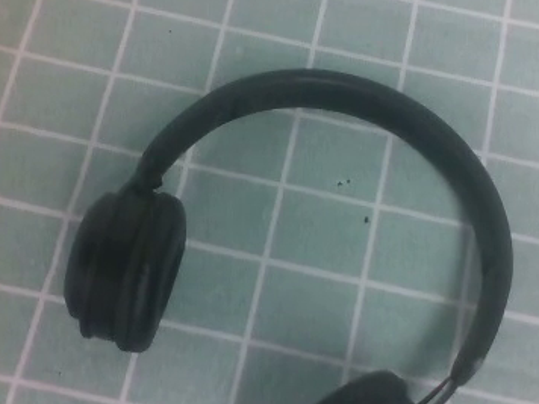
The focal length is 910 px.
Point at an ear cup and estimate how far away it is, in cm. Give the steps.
Location: (127, 247)
Opposite edges: (100, 338), (145, 193)
Apparent size = √((145 − 100)² + (338 − 193)²) = 152 px
Actual size ≈ 6.6 cm
Depth = focal length × actual size ÷ apparent size = 910 × 6.6 ÷ 152 = 39.5 cm
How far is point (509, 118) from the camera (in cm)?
48.2
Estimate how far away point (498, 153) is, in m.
0.475
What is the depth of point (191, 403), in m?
0.419
